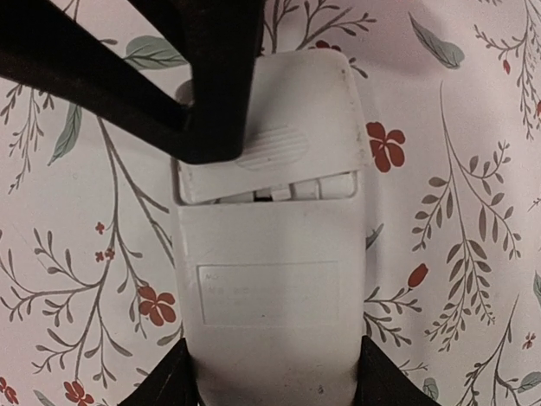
Q: dist the battery cover near 279,151 to the spot at 281,91?
A: 1.6 cm
Q: Which one's further back, the battery cover near 279,151 or the spot at 484,256?
A: the spot at 484,256
Q: Let me know the depth of the spot at 504,63.
A: 9.1 cm
Q: depth of the spot at 376,34
A: 9.0 cm
Q: Report the point-to-point distance between the spot at 484,256 and the spot at 277,195.
A: 9.0 cm
